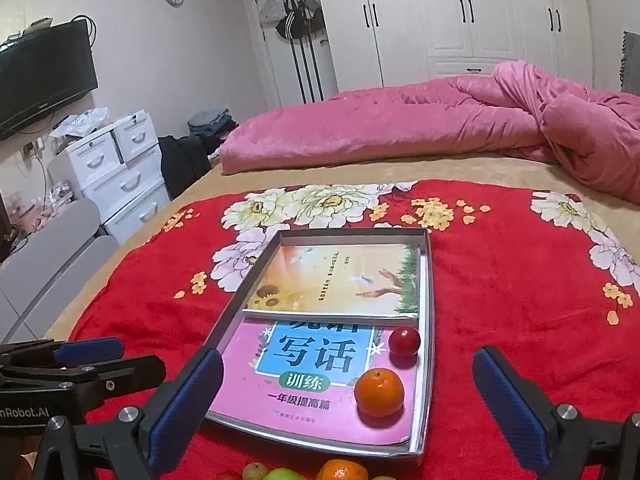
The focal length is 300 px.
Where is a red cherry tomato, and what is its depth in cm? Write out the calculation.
Pixel: (403, 339)
Edges: (388, 341), (420, 341)
Size in the image = 420 - 388 = 32 px
Actual size ≈ 3.0 cm
Depth = focal length · actual size / size in the image = 300 · 3.0 / 32 = 28.1 cm
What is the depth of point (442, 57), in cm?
201.5
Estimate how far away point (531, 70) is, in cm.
62.1
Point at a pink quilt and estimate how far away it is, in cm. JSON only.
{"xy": [570, 128], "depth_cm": 43.9}
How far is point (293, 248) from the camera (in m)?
0.446
